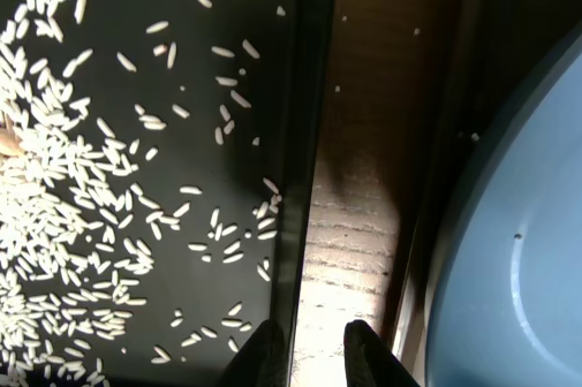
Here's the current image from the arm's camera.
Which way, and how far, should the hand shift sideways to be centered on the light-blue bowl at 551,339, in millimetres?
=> From here, 89 millimetres to the right.
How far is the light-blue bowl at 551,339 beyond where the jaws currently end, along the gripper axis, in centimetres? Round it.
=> The light-blue bowl at 551,339: 3 centimetres.
